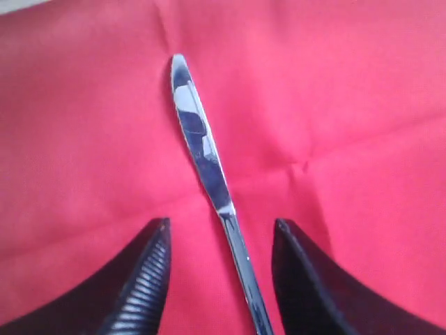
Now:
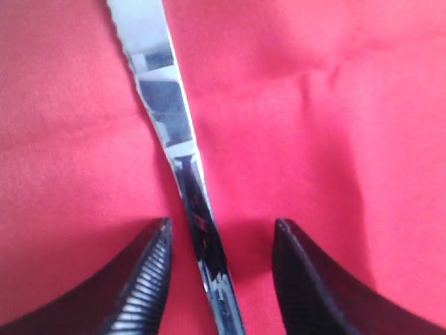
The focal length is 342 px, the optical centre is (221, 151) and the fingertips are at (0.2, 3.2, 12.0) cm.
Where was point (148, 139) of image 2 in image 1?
[207, 207]
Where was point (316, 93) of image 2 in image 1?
[296, 177]
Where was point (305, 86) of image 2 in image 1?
[290, 174]
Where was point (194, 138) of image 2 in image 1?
[232, 203]
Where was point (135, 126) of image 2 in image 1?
[199, 200]
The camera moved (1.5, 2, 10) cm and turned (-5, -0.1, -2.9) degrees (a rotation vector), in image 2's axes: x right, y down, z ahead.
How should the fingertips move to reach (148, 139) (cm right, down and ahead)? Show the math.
In image 1: (207, 207)
Lens distortion: small
With the camera's turn undone = (207, 207) rotated by (5, 0.1, 2.9) degrees = (206, 176)
Parallax in x = 206 − 148 = 58 px
Pixels from centre = 206 − 221 = -15 px
Depth = (focal length × move right − pixels from centre × move ahead) ÷ parallax = (342 × 1.5 − (-15) × 10) ÷ 58 = (513 − (-150)) ÷ 58 = 663 ÷ 58 = 11.4 cm
Right of the camera = (x − centre x) × depth ÷ focal length = (148 − 221) × 11.4 ÷ 342 = -2.4 cm
Down from the camera = (y − centre y) × depth ÷ focal length = (139 − 151) × 11.4 ÷ 342 = -0.4 cm
From the fingertips = (right, down, depth) − fingertips = (-2.4, -0.4, 11.4) − (0.2, 3.2, 12.0) = (-2.6, -3.6, -0.6) cm
Between the fingers? no
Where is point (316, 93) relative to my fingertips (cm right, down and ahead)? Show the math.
In image 1: (296, 177)
Lens distortion: small
With the camera's turn undone = (296, 177) rotated by (5, 0.1, 2.9) degrees = (296, 151)
Parallax in y = 151 − 93 = 58 px
Pixels from centre = 151 − 151 = 0 px
Depth = (focal length × move down − pixels from centre × move ahead) ÷ parallax = (342 × 2 − 0 × 10) ÷ 58 = (684 − 0) ÷ 58 = 684 ÷ 58 = 11.8 cm
Right of the camera = (x − centre x) × depth ÷ focal length = (316 − 221) × 11.8 ÷ 342 = 3.3 cm
Down from the camera = (y − centre y) × depth ÷ focal length = (93 − 151) × 11.8 ÷ 342 = -2.0 cm
From the fingertips = (right, down, depth) − fingertips = (3.3, -2.0, 11.8) − (0.2, 3.2, 12.0) = (3.1, -5.2, -0.2) cm
Between the fingers? no
